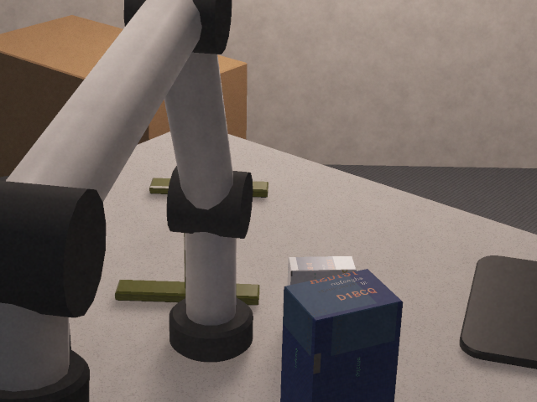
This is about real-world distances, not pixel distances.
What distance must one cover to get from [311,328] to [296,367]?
5.9 cm

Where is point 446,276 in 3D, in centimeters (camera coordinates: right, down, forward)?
(21.0, 8.9, 123.9)

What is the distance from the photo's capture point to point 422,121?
12.461 ft

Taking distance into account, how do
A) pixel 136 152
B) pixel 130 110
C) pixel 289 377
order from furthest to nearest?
pixel 136 152 > pixel 289 377 > pixel 130 110

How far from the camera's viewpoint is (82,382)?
55.6 cm

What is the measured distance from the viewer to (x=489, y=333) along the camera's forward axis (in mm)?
1111

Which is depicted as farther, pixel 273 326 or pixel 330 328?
pixel 273 326

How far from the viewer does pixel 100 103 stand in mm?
632

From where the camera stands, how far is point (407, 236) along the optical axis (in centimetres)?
133.0

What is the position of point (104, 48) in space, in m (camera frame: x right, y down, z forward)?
(-0.490, -0.458, 3.144)

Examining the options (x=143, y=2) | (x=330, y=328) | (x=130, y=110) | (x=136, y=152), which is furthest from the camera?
(x=136, y=152)

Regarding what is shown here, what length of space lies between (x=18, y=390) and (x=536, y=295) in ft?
2.545

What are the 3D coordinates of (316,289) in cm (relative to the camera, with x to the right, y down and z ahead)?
(4.1, 7.6, 90.3)

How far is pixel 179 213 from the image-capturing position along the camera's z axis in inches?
39.71

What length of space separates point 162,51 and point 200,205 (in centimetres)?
29.8

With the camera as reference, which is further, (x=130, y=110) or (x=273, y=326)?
(x=273, y=326)

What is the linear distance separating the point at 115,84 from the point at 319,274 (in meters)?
0.486

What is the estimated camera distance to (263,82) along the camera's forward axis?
3735mm

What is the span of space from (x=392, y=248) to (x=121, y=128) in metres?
0.720

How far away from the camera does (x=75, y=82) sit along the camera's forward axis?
2927mm

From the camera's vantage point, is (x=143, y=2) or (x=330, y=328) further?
(x=330, y=328)

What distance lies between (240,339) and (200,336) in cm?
4.3

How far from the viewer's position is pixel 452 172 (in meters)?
3.827
